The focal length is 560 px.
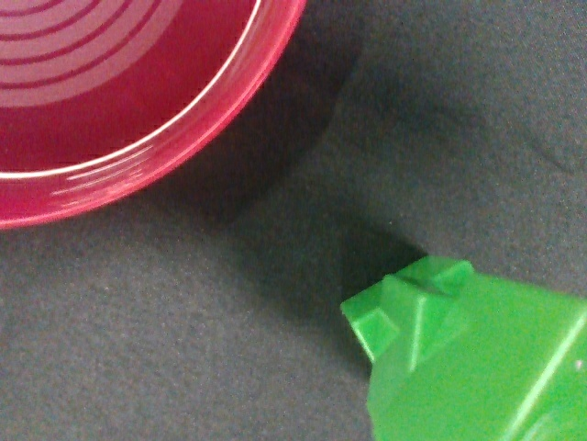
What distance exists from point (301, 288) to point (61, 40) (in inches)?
3.97

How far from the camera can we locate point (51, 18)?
16.5 centimetres

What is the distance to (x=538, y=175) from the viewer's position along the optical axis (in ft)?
0.536

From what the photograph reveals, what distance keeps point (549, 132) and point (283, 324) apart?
0.313 ft

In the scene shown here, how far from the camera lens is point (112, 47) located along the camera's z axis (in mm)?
165

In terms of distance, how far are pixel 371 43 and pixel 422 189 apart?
45mm

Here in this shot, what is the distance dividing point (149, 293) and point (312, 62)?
8.3 centimetres

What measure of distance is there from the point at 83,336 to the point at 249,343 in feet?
0.162

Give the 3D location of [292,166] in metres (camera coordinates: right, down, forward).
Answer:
(-0.001, -0.016, 0.165)

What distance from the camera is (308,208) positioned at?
0.165 m

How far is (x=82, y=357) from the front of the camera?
6.56 inches

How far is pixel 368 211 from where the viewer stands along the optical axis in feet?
0.540

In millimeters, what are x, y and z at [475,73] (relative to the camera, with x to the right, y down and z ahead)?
(53, -43, 164)

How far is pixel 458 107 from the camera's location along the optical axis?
0.164 metres

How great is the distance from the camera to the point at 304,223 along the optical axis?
16.5cm

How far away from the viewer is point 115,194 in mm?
143

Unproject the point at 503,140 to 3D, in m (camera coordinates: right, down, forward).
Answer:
(0.061, -0.024, 0.164)

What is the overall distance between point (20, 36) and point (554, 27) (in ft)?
0.511
